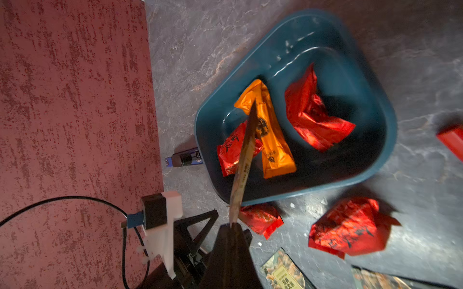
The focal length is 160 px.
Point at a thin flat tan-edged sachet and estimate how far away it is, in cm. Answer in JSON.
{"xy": [285, 273], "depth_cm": 28.3}
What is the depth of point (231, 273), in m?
0.061
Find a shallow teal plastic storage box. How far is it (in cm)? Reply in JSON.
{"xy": [370, 82], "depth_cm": 12.6}
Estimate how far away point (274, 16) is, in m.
0.233
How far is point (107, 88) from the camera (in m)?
0.493
